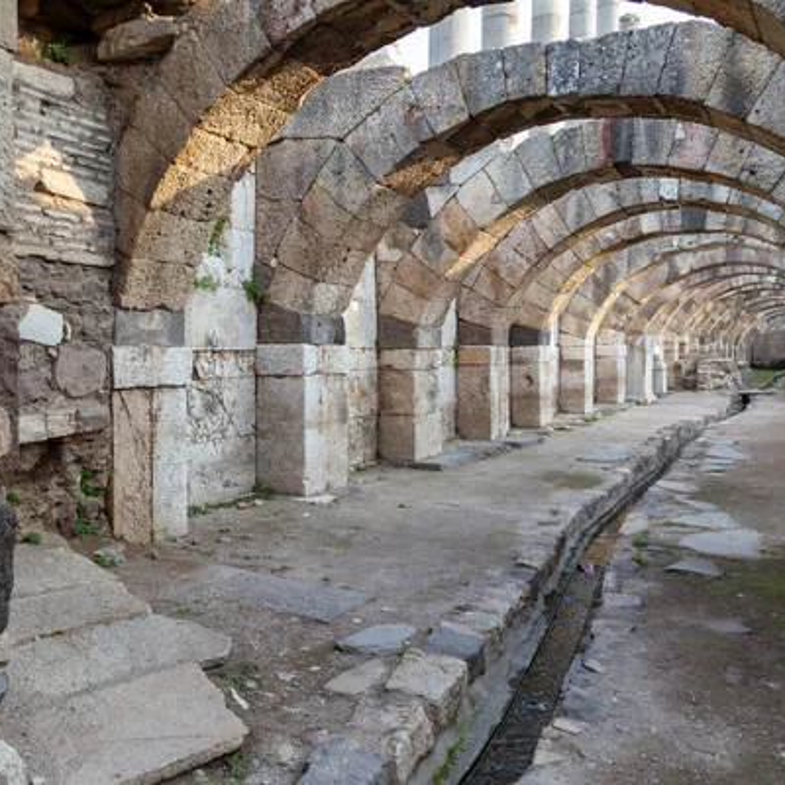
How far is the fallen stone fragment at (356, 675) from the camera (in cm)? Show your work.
Edges: (326, 691), (385, 663)
True span ≈ 22.4 cm
Apparent span = sqrt((385 - 326)^2 + (691 - 663)^2) = 65 px
Focal length ≈ 820 px
Depth = focal length * true span / apparent span = 820 * 22.4 / 65 = 282.6 cm
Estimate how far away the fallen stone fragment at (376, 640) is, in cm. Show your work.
Edges: (336, 642), (414, 636)
True span ≈ 30.2 cm
Apparent span = sqrt((414 - 336)^2 + (642 - 636)^2) = 78 px
Depth = focal length * true span / apparent span = 820 * 30.2 / 78 = 317.5 cm
